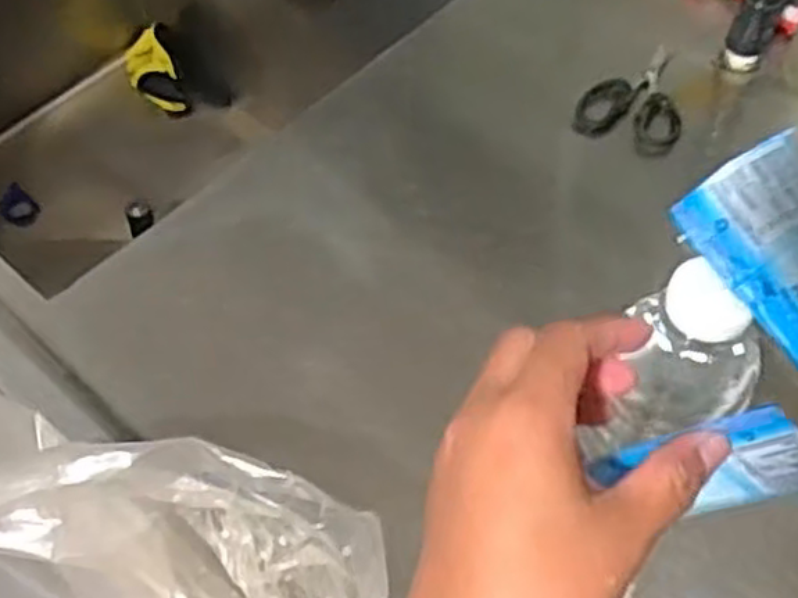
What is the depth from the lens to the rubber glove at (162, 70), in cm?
121.5
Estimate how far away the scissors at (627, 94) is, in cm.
68.8
